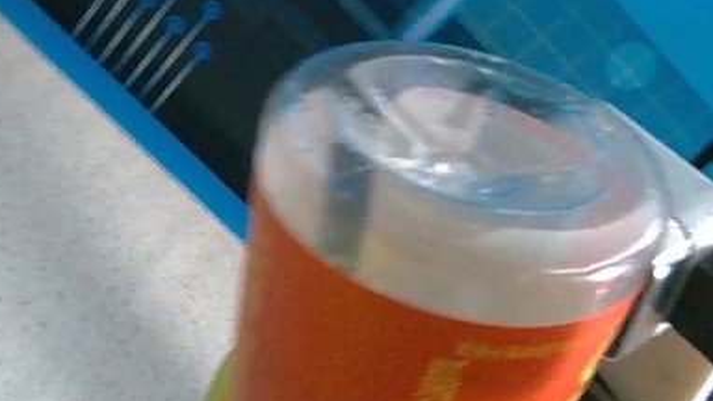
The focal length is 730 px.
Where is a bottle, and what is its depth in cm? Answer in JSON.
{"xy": [459, 212], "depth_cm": 8.0}
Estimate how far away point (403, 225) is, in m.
0.079
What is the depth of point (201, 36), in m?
0.716
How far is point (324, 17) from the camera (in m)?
0.680
